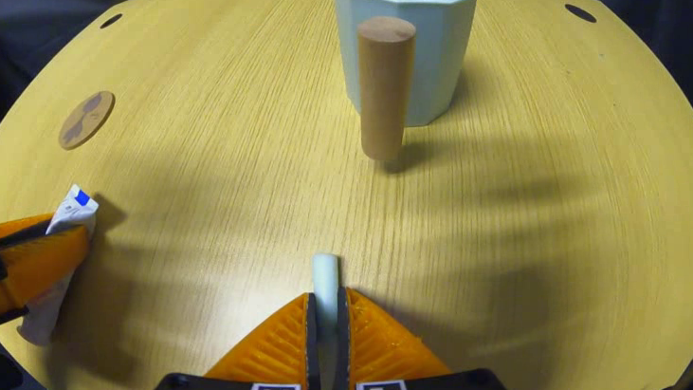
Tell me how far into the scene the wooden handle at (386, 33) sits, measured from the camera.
3.9 inches
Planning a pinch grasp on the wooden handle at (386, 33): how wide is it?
0.8 inches
